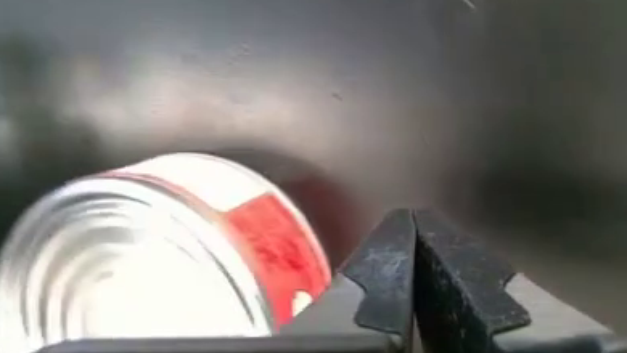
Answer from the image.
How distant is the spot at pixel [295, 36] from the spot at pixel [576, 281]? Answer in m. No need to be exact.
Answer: 0.09 metres.
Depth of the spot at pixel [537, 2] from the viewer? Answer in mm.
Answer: 113 millimetres.
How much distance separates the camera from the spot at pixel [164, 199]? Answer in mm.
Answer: 116 millimetres.
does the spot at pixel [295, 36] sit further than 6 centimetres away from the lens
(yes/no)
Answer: Yes.
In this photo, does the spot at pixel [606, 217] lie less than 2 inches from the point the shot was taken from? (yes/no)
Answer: No.
